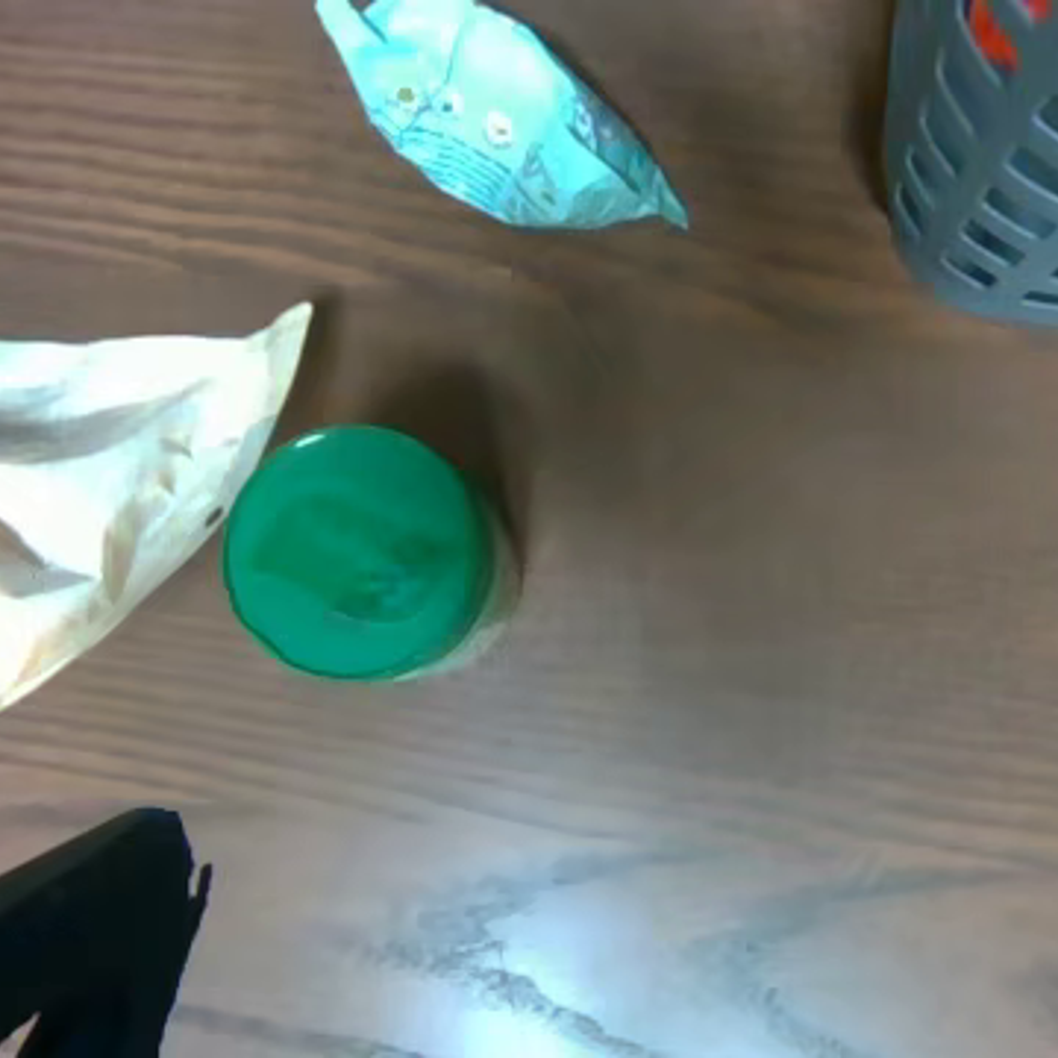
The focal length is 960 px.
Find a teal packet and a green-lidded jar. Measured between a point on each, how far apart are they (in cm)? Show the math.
Teal packet: at (501, 119), depth ≈ 30.4 cm
Green-lidded jar: at (360, 553), depth ≈ 24.1 cm
Gap across the image ≈ 14.0 cm
Depth gap = 30.4 − 24.1 = 6.3 cm
Total distance = √(gap across the image² + depth gap²) = √(14.0² + 6.3²) = 15.4 cm
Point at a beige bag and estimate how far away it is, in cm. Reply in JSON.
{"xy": [7, 486], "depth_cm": 27.7}
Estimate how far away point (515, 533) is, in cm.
32.7
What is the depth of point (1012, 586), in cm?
32.8
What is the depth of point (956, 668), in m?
0.32
